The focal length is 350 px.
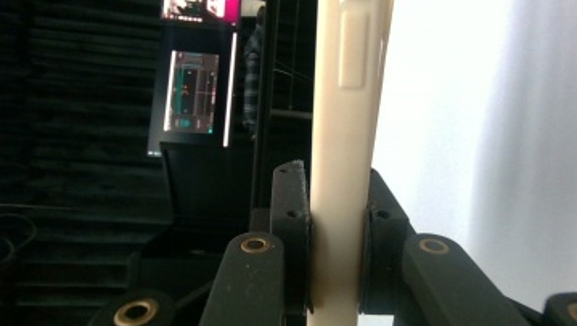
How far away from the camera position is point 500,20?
211 millimetres

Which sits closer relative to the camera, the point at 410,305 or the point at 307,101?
the point at 410,305

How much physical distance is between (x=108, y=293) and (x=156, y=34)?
4.922 feet

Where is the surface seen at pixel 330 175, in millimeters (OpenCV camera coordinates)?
(9, 3, 77)

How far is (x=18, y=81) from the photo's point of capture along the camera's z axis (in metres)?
1.95

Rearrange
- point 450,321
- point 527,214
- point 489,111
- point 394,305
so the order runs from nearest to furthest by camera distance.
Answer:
point 450,321, point 394,305, point 527,214, point 489,111

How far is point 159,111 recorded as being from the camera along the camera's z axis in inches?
66.43

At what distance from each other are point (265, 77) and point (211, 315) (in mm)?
1204

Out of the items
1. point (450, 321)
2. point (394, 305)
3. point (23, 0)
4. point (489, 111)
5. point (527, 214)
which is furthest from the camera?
point (23, 0)

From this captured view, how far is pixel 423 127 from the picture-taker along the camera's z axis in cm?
29.0

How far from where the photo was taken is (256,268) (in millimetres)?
65

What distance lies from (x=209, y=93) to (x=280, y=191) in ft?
5.51

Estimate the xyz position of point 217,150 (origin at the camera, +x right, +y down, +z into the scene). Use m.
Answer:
(-0.300, -0.054, 1.486)

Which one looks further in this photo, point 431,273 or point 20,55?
point 20,55

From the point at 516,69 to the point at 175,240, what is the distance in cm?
178.2

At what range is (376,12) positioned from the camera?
7.0cm

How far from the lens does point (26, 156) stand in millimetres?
1959

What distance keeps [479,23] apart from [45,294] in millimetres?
2453

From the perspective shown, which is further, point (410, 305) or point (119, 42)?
point (119, 42)

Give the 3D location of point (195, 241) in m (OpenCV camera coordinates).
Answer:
(-0.476, 0.404, 1.781)

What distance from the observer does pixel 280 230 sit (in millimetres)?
78

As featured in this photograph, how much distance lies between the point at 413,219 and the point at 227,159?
128.0cm

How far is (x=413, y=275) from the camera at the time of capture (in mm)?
66
